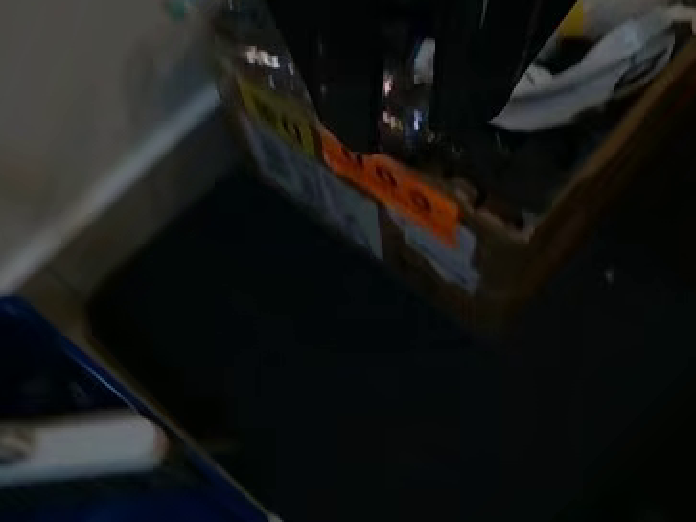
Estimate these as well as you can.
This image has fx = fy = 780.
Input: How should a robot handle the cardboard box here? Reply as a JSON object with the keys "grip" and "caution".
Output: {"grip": "hold it firmly by opposite sides without crushing the cardboard", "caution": "keep it level so the things inside don't spill"}
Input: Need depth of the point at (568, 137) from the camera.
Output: 37.4cm
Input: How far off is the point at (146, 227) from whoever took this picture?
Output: 50.8cm
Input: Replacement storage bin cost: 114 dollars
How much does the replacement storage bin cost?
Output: 114 dollars
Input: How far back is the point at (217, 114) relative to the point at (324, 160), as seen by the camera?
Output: 7.1cm
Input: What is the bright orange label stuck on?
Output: The side of a cardboard box
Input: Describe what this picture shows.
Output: A dim, blurry close-up shows a cardboard box with labels on its side and assorted items inside, near a dark surface and a blue object with a white item at the lower left.
